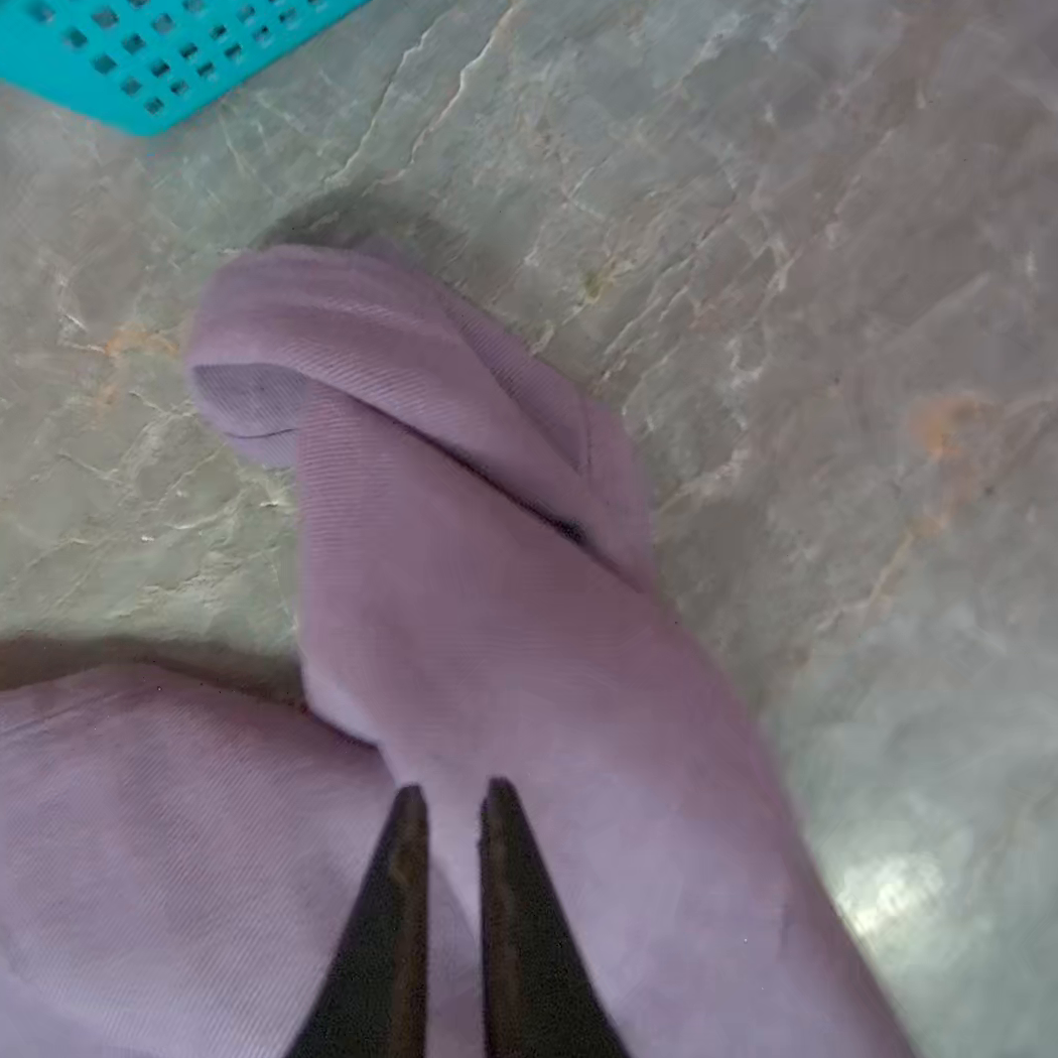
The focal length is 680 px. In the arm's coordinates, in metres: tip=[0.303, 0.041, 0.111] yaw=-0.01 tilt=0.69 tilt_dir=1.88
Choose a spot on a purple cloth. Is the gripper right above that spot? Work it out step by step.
Purple cloth: at (78, 874)
Spot straight below the gripper: (532, 696)
Gap right in the image: about -0.124 m
Gap up in the image: about -0.042 m
Image right, in the arm's axes = (cos(yaw), sin(yaw)) = (cos(-0.01), sin(-0.01)) = (1.000, -0.010)
Image up, in the arm's axes = (-sin(yaw), cos(yaw)) = (0.010, 1.000)
Move = gap right * image right + gap up * image up = -0.124 * (1.000, -0.010) + (-0.042) * (0.010, 1.000) = (-0.124, -0.041) m
New position = tip + move = (0.303, 0.041) + (-0.124, -0.041) = (0.179, 0.000) m
Distance to move = sqrt((-0.124)^2 + (-0.041)^2) = 0.131 m
Lined up (within 0.02 m)? 0.131 >= 0.02, so no
